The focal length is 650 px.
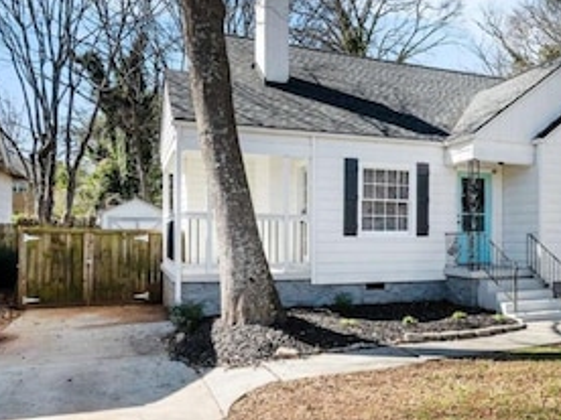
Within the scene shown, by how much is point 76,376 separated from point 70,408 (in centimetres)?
135

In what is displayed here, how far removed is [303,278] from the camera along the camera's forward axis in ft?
39.7

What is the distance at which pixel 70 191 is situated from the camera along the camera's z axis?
82.6ft

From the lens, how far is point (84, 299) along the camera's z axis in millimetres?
15370

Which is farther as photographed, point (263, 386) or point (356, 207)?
point (356, 207)

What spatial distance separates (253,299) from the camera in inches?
371

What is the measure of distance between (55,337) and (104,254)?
4389 millimetres

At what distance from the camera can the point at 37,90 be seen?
23861 mm

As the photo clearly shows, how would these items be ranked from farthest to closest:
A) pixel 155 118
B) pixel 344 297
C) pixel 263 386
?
pixel 155 118 > pixel 344 297 > pixel 263 386

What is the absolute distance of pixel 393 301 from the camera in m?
12.5

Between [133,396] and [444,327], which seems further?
[444,327]

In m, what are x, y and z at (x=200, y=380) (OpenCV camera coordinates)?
(-0.84, 1.94, 8.04)

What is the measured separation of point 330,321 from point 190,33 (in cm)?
476

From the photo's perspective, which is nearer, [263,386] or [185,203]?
[263,386]

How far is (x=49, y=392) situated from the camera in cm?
780

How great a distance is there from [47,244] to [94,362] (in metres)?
6.51

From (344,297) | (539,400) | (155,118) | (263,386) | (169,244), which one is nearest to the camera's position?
(539,400)

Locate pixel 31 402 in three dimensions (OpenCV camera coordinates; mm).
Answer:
(-2387, 1912, 7431)

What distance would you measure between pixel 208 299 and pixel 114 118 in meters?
19.5

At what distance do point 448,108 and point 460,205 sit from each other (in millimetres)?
2508

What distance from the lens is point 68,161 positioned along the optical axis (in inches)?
1015

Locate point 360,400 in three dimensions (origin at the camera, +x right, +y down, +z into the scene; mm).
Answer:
(823, 1888, 6591)

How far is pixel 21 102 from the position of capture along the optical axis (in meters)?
25.2
